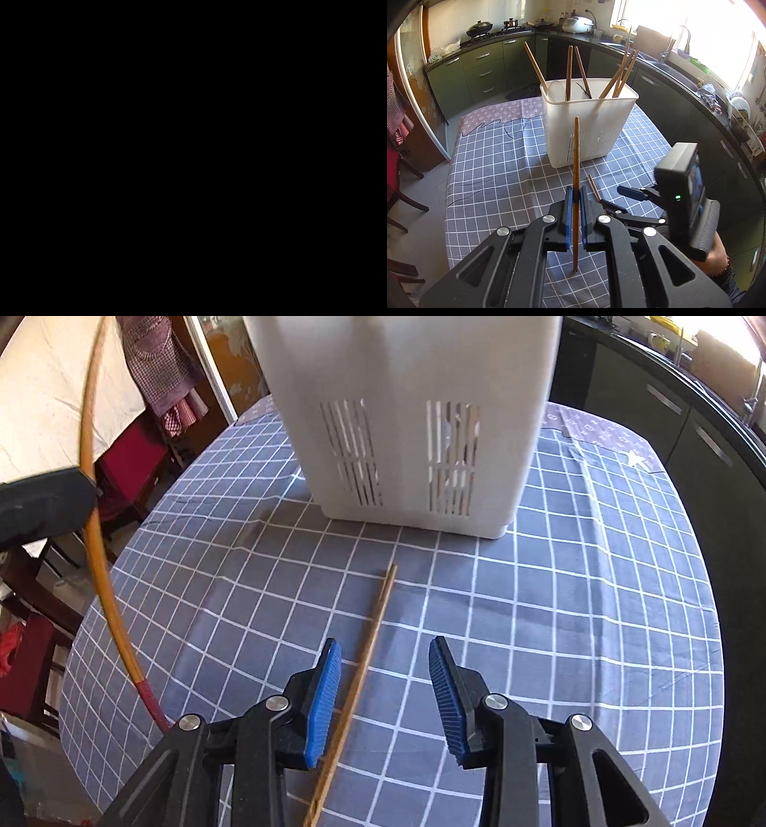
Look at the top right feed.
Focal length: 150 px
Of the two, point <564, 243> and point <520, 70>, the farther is point <520, 70>.
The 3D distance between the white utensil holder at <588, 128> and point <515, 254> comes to 188 mm.
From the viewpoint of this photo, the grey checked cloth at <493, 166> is 272 mm away.
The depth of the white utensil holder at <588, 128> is 216 mm.
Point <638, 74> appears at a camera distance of 712 mm.
